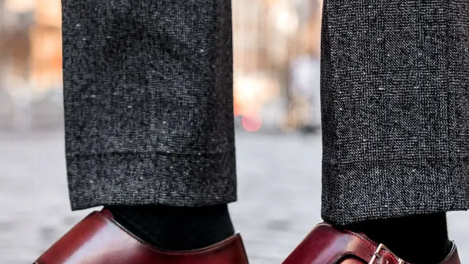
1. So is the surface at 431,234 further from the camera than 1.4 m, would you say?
no
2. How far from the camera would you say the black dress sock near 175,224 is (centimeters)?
97 cm
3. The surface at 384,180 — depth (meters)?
0.86 m
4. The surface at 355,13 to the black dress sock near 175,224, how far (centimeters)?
22 cm
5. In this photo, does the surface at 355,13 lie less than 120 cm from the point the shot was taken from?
yes
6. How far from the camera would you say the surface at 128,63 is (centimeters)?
96 cm
